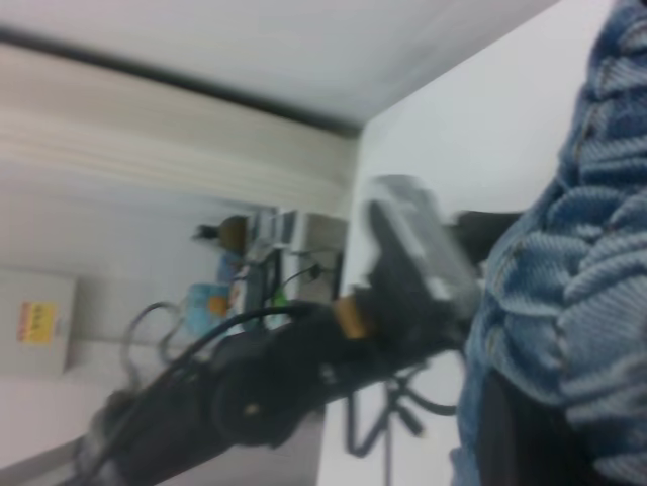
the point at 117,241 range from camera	224.3cm.
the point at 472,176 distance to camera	57.5cm.
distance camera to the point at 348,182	105.3cm.
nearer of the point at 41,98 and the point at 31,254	The point at 41,98.
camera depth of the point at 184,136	94.0cm.
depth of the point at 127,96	90.7cm.
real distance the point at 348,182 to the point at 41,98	48.5cm.
